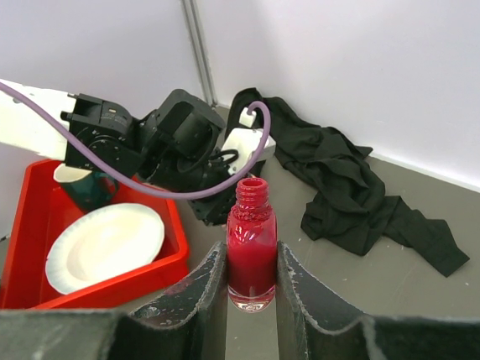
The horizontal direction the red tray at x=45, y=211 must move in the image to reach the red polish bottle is right.
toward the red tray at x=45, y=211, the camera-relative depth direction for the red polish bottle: farther
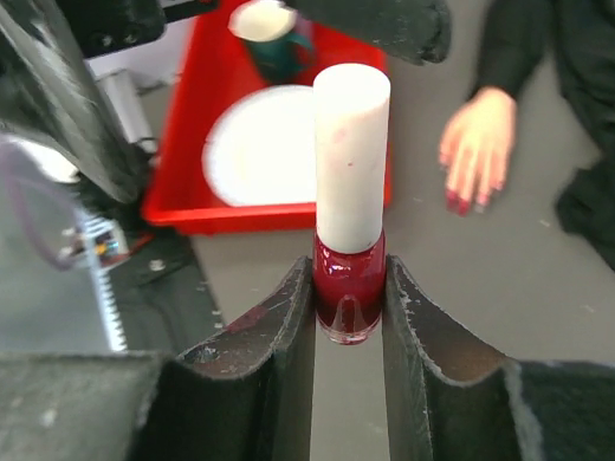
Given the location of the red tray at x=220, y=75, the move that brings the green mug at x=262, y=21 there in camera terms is 3.6 in left, 1.8 in down and 4.0 in forward.
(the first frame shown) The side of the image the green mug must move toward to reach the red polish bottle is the right.
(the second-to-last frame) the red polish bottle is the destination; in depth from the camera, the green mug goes closer
